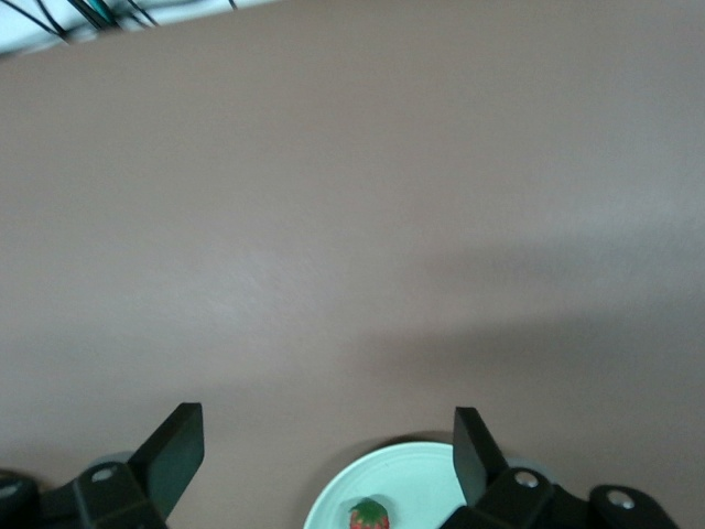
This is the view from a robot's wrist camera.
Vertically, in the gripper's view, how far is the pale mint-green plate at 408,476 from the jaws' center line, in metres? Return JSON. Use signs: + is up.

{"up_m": -0.119}

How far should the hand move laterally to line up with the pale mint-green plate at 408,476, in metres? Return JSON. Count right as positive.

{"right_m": 0.052}

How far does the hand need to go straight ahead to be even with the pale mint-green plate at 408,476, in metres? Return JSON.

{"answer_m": 0.167}

